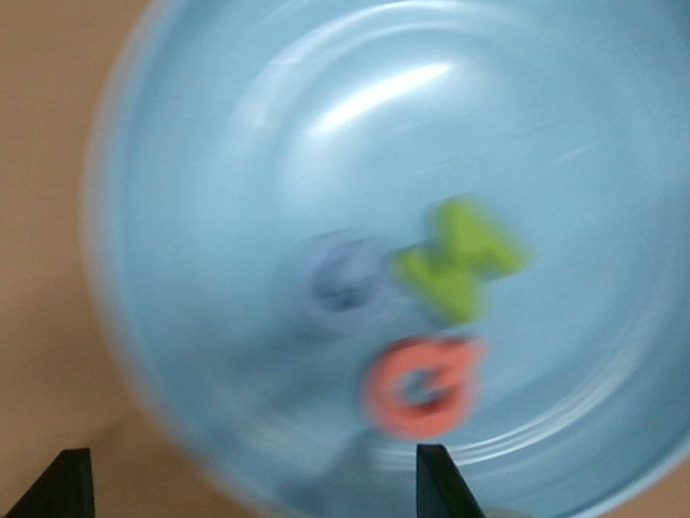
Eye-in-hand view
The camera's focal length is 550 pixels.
- side offset the green letter seen at (x=458, y=259): 6.2 centimetres right
- side offset the blue letter seen at (x=340, y=283): 2.7 centimetres right
- side offset the red-pink letter seen at (x=423, y=384): 5.3 centimetres right
- camera depth of the green letter seen at (x=458, y=259): 16.7 centimetres
